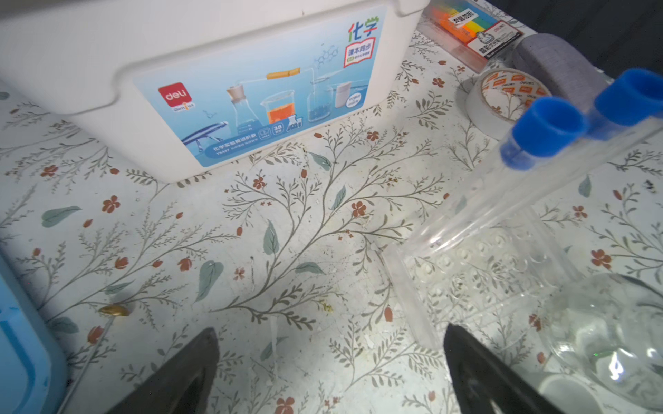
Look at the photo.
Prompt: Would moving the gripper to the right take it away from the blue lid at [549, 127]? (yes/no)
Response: No.

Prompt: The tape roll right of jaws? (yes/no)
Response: Yes.

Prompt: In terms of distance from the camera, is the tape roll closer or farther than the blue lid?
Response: Farther.

